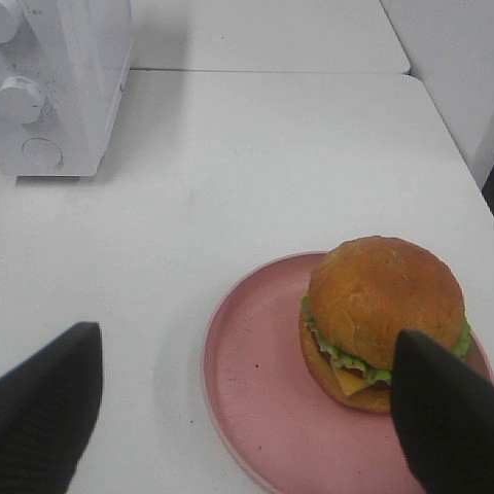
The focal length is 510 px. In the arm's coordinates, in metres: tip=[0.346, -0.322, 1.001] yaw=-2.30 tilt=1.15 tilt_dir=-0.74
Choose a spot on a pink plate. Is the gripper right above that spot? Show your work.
Pink plate: pixel (253, 402)
Where the gripper would land: below the image
Gap right in the image ≈ 0.014 m
Gap up in the image ≈ 0.108 m
Image right, in the arm's axes = (cos(yaw), sin(yaw)) = (cos(-2.30), sin(-2.30)) = (-0.666, -0.746)
Image up, in the arm's axes = (-sin(yaw), cos(yaw)) = (0.746, -0.666)
Move = gap right × image right + gap up × image up = 0.014 × (-0.666, -0.746) + 0.108 × (0.746, -0.666) = (0.071, -0.082) m
New position = tip + move = (0.346, -0.322) + (0.071, -0.082) = (0.417, -0.404) m
Length of the move = √(0.071² + (-0.082)²) = 0.108 m
Lined up (within 0.02 m)? 0.108 ≥ 0.02, so no
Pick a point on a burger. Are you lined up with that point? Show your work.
Burger: pixel (386, 320)
Where the gripper would land: below the image
Gap right in the image ≈ 0.090 m
Gap up in the image ≈ 0.118 m
Image right, in the arm's axes = (cos(yaw), sin(yaw)) = (cos(-2.30), sin(-2.30)) = (-0.666, -0.746)
Image up, in the arm's axes = (-sin(yaw), cos(yaw)) = (0.746, -0.666)
Move = gap right × image right + gap up × image up = 0.090 × (-0.666, -0.746) + 0.118 × (0.746, -0.666) = (0.028, -0.146) m
New position = tip + move = (0.346, -0.322) + (0.028, -0.146) = (0.374, -0.468) m
Length of the move = √(0.028² + (-0.146)²) = 0.149 m
Lined up (within 0.02 m)? 0.149 ≥ 0.02, so no
